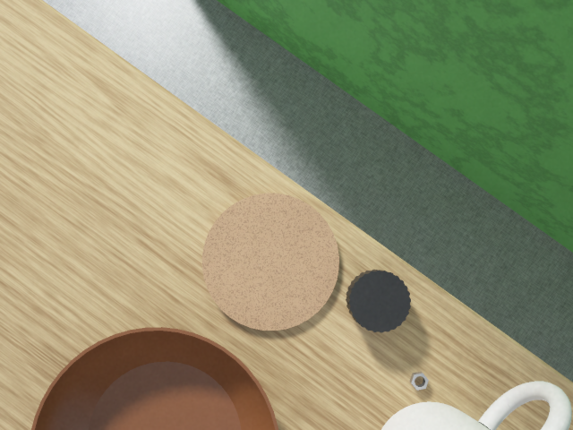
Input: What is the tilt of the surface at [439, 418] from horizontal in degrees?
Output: 88°
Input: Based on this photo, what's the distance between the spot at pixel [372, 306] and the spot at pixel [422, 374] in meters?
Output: 0.056 m
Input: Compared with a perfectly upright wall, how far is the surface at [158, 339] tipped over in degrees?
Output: 41°
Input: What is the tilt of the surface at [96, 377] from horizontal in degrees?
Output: 41°
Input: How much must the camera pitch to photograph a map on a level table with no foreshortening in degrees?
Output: 4°
